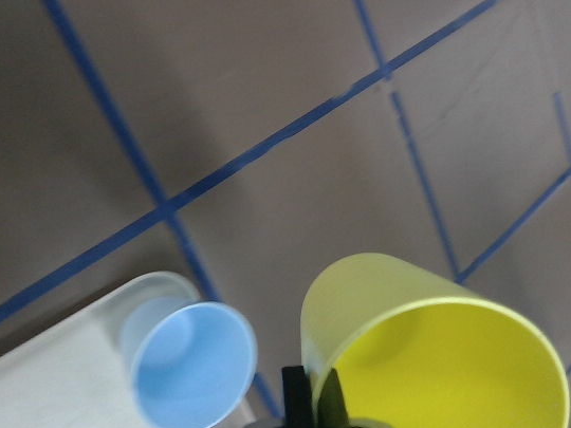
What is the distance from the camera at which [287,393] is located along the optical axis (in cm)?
13.8

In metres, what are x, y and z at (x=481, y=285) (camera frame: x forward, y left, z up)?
(0.558, -0.221, -0.081)

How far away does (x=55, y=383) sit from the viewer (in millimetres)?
317

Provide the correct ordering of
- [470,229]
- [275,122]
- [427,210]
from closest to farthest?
[275,122]
[427,210]
[470,229]

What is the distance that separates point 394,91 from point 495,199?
190 millimetres

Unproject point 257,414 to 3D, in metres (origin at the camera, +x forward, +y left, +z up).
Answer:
(0.410, 0.024, -0.169)

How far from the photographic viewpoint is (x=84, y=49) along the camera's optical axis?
0.325 metres

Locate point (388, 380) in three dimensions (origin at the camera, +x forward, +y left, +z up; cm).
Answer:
(20.6, -4.3, -7.0)

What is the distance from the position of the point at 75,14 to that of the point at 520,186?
504mm

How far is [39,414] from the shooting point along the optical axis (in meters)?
0.312

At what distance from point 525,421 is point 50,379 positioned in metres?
0.283

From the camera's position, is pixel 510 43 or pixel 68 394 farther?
pixel 510 43

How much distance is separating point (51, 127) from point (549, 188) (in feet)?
1.862

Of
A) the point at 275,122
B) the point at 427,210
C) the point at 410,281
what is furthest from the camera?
the point at 427,210

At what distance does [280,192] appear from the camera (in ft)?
1.352

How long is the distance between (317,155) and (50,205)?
0.219 m

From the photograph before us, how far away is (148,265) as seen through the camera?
0.354 m

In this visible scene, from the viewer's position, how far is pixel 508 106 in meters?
0.567

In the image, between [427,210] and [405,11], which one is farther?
[427,210]

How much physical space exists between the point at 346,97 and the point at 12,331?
322 mm

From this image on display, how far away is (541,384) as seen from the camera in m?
0.155

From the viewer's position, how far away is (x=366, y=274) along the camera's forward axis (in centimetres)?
17.5

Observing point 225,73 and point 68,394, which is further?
point 225,73
